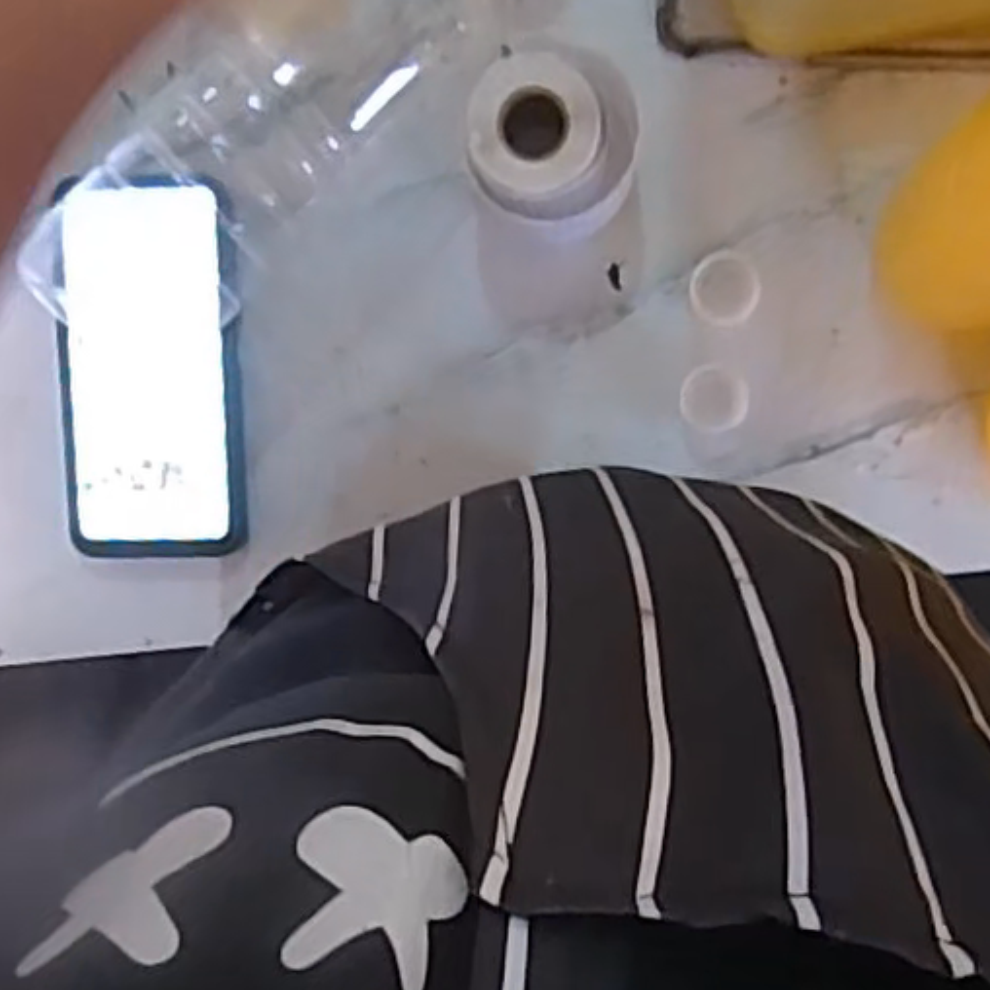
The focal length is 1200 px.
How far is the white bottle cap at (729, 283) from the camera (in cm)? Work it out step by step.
Opposite edges: (724, 249), (724, 327)
Real size ≈ 3.4 cm
Apparent size = 327 − 249 = 78 px
Depth = focal length × real size ÷ apparent size = 1200 × 3.4 ÷ 78 = 52.3 cm
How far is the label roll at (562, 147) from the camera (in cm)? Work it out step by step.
Opposite edges: (551, 49), (551, 224)
Real size ≈ 7.3 cm
Apparent size = 224 − 49 = 175 px
Depth = focal length × real size ÷ apparent size = 1200 × 7.3 ÷ 175 = 50.1 cm
